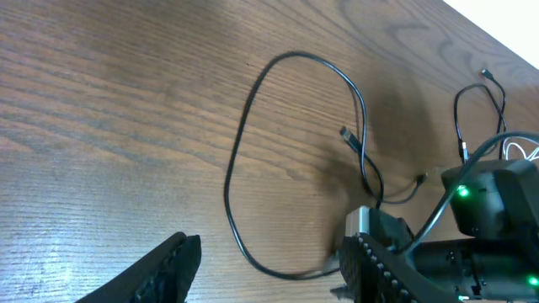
How far forward until the jaws are level with the green light located at (463, 190) in cm? Answer in a sentence. -> Projected onto the approach axis, the distance from the fingertips to the green light located at (463, 190) comes to 13.4 cm.
The green light located at (463, 190) - right of the hand or not? -> yes
